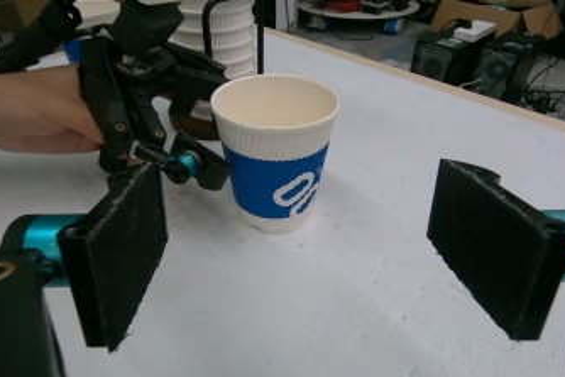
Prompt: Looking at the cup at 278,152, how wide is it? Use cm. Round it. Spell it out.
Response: Six centimetres

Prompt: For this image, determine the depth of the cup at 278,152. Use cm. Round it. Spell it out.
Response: Twenty-one centimetres

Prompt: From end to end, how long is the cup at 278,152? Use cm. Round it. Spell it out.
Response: Eleven centimetres

